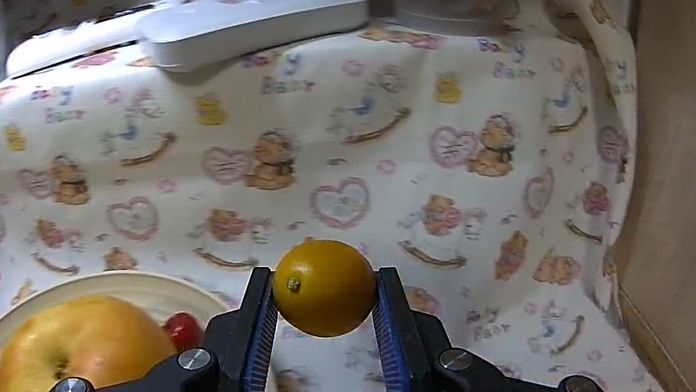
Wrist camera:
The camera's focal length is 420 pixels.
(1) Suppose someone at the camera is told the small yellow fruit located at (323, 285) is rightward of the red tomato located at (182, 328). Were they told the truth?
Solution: yes
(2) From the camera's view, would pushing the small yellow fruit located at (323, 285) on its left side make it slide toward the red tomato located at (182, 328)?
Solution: no
